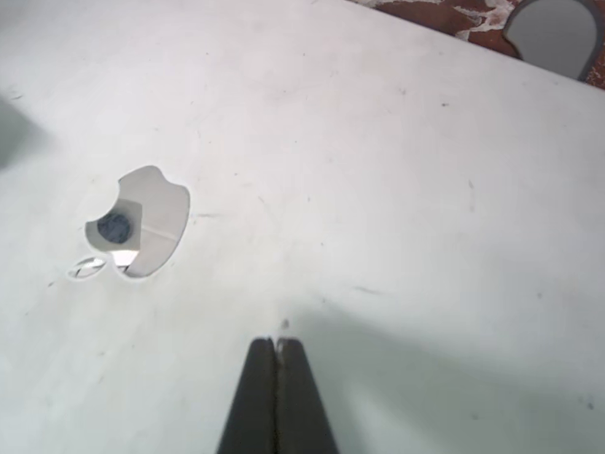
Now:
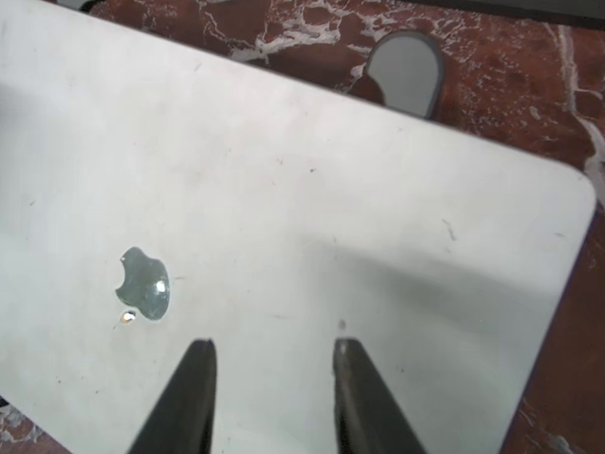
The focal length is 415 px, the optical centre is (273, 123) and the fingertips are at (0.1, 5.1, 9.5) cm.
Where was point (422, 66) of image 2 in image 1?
[578, 28]
